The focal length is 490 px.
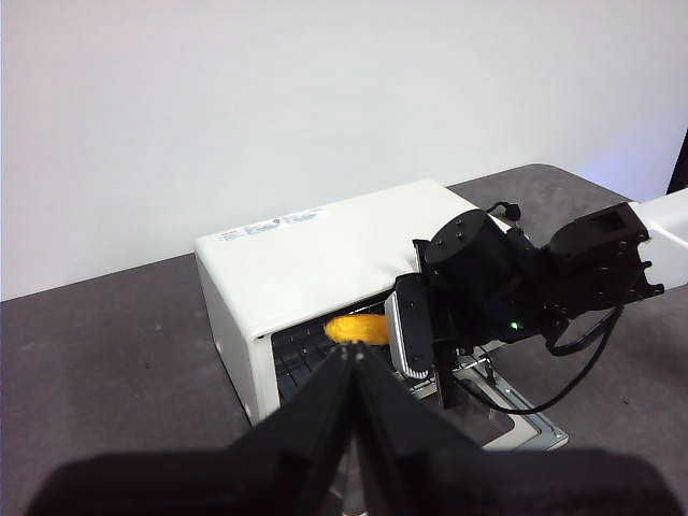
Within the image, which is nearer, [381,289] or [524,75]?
[381,289]

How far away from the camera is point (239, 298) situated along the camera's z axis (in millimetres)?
495

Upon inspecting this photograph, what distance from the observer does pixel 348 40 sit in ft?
2.82

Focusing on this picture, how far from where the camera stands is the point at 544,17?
3.351 feet

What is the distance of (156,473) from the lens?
0.05m

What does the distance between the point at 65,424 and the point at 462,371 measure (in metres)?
0.52

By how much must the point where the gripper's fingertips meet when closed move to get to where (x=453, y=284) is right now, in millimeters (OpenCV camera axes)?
(76, -10, 249)

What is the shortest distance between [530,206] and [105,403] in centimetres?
88.0

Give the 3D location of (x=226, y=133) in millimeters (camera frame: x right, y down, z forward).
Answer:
(-218, -217, 848)

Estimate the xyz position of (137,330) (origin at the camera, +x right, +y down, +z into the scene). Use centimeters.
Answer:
(-33.2, 11.1, 75.6)

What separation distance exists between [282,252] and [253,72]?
39.9 cm

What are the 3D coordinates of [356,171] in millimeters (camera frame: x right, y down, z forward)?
(9, -181, 1011)

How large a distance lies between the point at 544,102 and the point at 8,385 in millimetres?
1166

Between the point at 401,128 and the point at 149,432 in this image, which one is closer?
the point at 149,432

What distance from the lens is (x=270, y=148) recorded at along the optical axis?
89.9 cm

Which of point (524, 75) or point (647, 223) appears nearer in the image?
point (647, 223)

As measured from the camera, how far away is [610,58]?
1.17 m

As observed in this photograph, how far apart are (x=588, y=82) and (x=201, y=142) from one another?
916 millimetres

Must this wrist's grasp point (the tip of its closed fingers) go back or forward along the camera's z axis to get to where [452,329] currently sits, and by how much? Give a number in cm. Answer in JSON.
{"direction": "forward", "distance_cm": 26.1}

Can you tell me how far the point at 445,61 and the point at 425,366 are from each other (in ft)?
2.56

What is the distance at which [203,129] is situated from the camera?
827 millimetres

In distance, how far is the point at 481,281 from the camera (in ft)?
1.18

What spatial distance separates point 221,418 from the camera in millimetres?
616

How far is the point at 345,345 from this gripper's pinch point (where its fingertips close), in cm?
0.8

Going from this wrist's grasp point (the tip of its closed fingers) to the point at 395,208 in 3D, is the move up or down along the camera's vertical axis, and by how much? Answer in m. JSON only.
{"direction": "up", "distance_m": 0.097}

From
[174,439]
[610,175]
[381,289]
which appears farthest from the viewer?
[610,175]

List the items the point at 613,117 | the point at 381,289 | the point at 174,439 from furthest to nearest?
the point at 613,117 → the point at 174,439 → the point at 381,289
